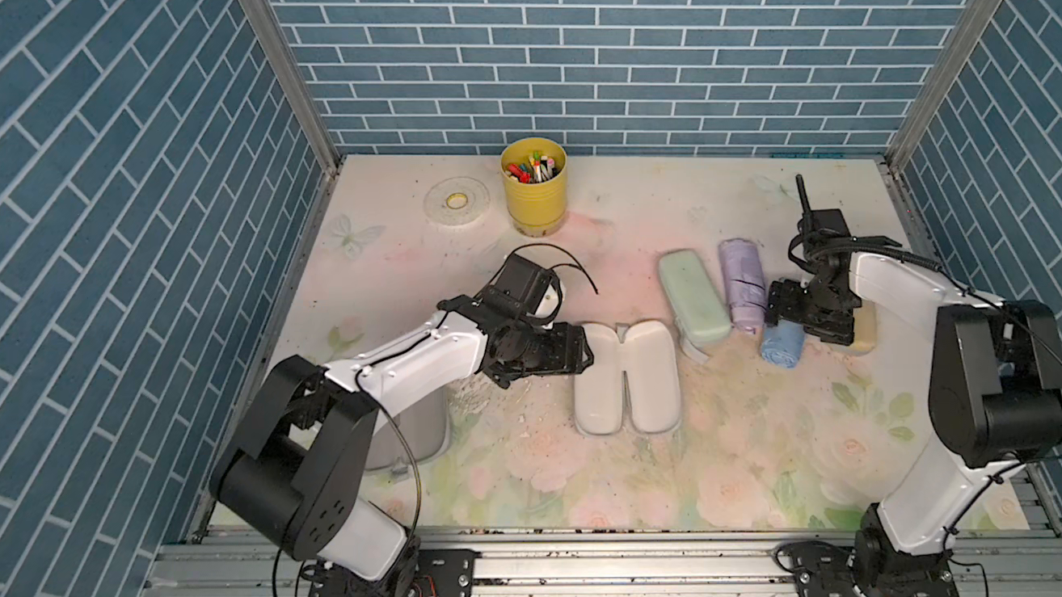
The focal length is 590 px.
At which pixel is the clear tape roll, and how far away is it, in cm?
(458, 200), 115.8 cm
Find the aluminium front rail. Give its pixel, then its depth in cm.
(532, 581), 76.6 cm
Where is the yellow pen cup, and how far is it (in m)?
(535, 168), 1.015 m
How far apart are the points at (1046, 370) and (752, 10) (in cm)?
70.1
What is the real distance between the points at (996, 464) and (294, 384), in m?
0.598
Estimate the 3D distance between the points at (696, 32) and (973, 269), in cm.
63.8
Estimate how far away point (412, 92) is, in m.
1.143
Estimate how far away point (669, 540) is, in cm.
79.2
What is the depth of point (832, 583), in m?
0.747
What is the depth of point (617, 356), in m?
0.946
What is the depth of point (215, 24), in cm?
89.9
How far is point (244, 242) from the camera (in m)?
0.976
